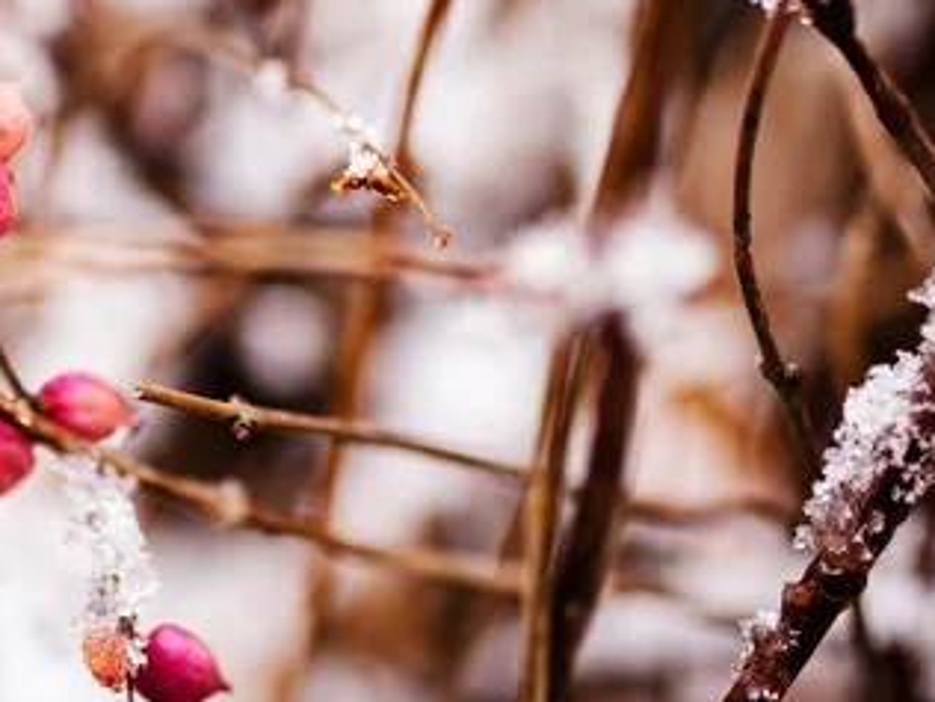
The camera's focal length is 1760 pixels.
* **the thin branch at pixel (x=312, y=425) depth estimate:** 11.5 cm
